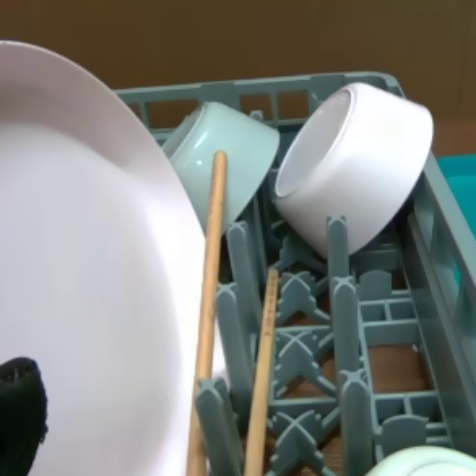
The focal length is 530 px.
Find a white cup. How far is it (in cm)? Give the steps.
Position in the image: (358, 153)
Opposite edges: (304, 238), (398, 97)
Apparent size = √((398 - 304)² + (238 - 97)²) = 169 px
True size ≈ 10.1 cm
Depth = focal length · true size / apparent size = 530 · 10.1 / 169 = 31.7 cm
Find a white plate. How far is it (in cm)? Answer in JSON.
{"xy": [26, 247], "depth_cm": 18.9}
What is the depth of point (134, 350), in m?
0.22
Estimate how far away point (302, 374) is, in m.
0.28
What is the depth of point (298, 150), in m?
0.35
